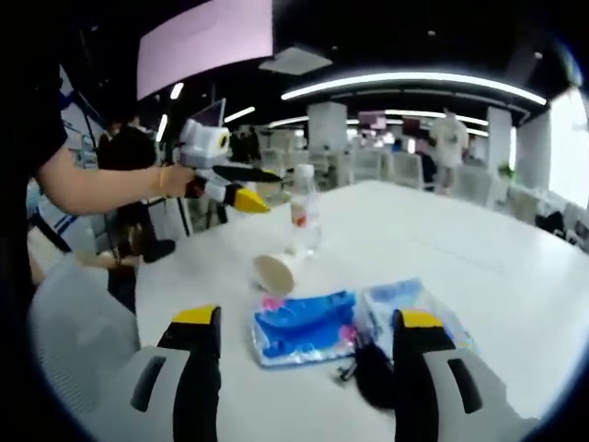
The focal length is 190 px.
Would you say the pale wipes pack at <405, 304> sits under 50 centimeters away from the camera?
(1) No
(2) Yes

(2)

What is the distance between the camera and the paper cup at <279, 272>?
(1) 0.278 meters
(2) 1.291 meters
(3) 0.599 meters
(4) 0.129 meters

(1)

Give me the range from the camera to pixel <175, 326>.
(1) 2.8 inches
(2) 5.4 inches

(1)

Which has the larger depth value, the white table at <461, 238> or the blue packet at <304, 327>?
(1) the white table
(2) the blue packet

(1)

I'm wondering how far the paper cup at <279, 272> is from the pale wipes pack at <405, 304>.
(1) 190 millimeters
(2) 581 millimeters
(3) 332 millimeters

(1)

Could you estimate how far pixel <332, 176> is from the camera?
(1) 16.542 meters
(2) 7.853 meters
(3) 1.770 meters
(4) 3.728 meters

(4)

